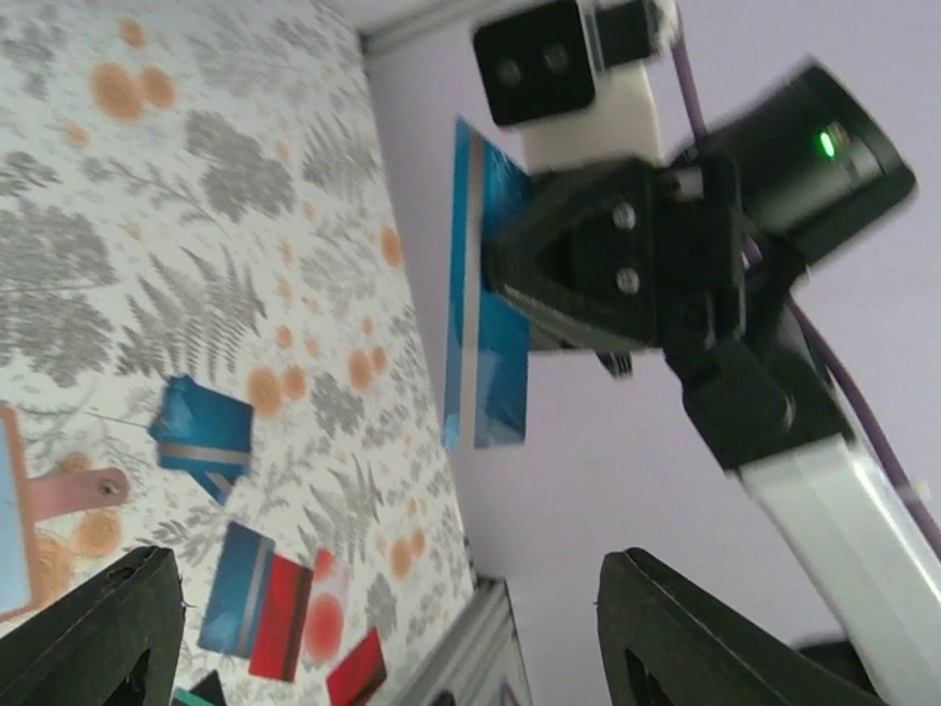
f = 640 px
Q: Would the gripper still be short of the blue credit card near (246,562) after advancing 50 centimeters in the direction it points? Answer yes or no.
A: No
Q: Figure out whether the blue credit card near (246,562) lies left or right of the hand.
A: left
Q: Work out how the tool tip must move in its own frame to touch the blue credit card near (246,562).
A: 10.4 centimeters to the left, 26.4 centimeters down and 28.2 centimeters forward
